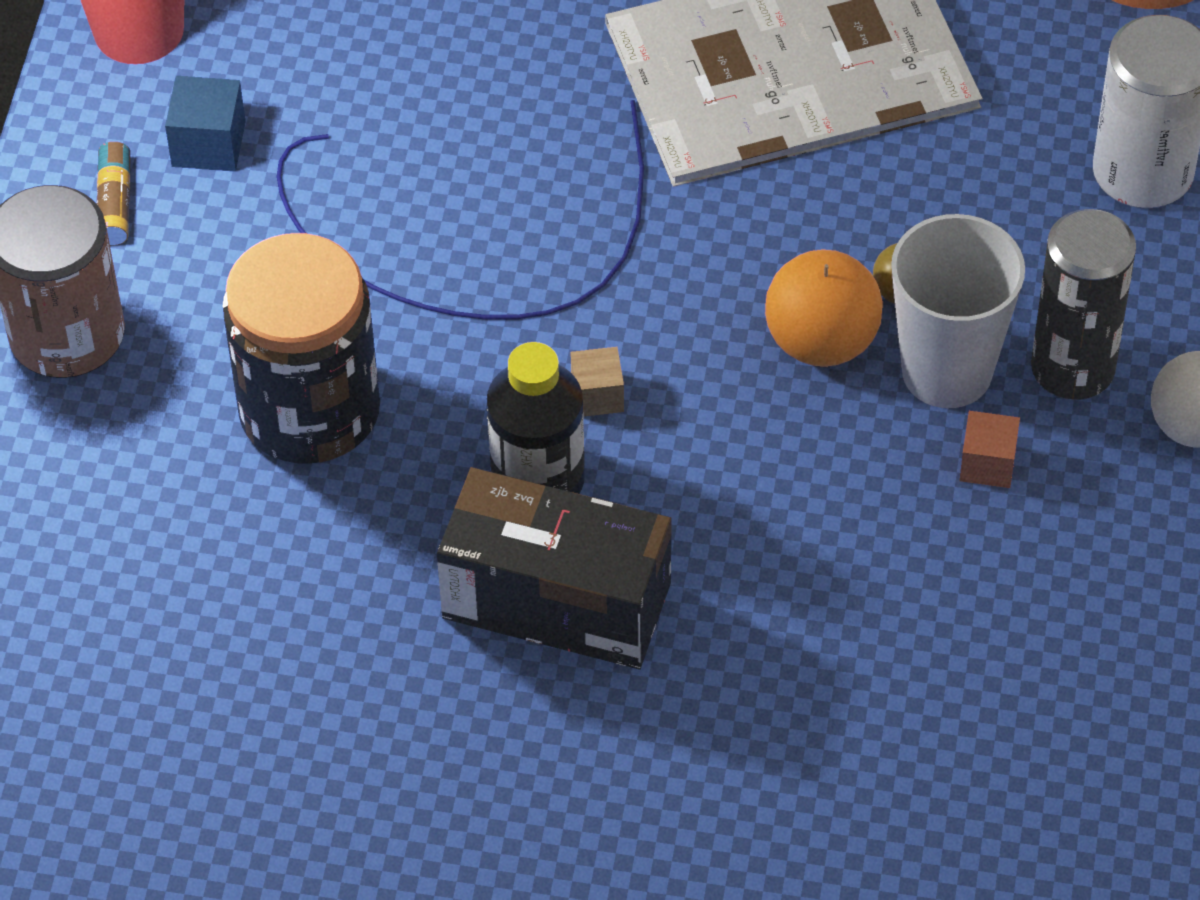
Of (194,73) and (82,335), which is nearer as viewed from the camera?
(82,335)

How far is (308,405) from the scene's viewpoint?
2374mm

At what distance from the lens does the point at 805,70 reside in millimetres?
2593

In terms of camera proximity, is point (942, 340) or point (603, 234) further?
point (603, 234)

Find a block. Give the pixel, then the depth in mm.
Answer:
(989, 449), 2394 mm

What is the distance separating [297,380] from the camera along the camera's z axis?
7.715ft

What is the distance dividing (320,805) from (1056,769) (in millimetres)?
432

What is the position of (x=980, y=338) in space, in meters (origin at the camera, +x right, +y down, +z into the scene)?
(0.231, -0.068, 2.378)

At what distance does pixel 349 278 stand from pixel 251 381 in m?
0.09

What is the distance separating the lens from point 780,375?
8.091 ft

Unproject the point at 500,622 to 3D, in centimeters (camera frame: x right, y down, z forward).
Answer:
(-6.0, 10.3, 234.9)

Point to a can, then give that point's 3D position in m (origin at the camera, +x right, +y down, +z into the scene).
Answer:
(58, 282), at (-0.330, -0.102, 2.386)

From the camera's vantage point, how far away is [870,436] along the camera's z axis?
2439mm

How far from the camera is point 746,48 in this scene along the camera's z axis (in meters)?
2.60

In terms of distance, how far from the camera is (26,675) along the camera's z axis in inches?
92.44

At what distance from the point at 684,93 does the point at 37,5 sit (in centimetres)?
142.2

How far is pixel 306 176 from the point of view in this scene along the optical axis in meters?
2.56

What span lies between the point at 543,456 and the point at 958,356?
263 mm
